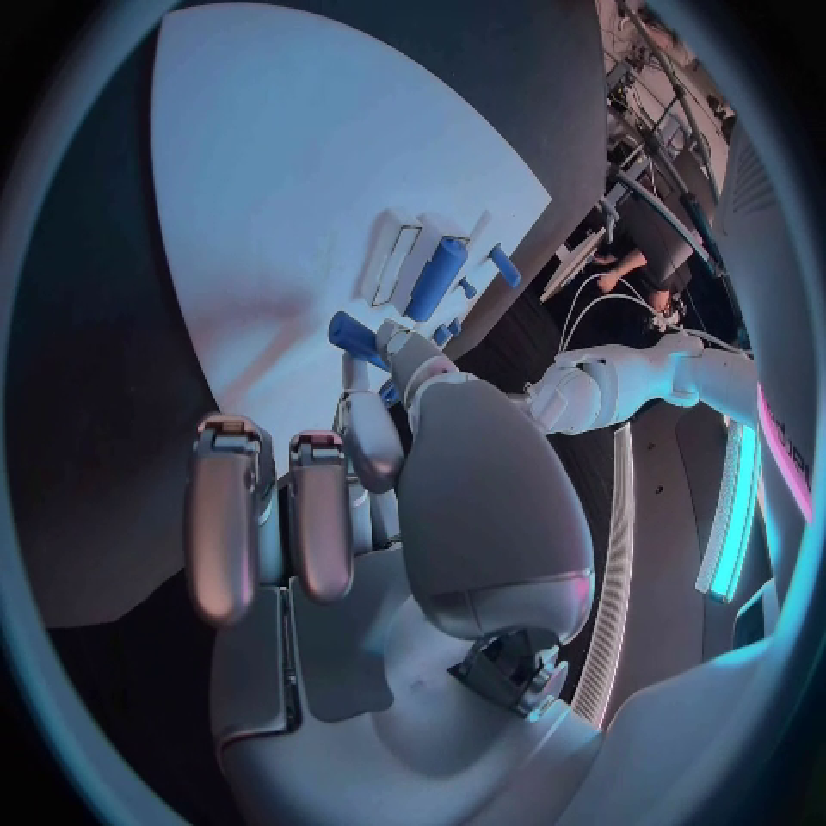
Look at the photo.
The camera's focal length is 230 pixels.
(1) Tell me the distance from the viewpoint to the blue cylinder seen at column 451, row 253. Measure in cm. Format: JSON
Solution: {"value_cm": 14.1}
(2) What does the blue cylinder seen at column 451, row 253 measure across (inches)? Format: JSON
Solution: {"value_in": 0.9}
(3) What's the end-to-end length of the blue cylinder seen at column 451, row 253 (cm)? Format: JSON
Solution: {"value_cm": 6.4}
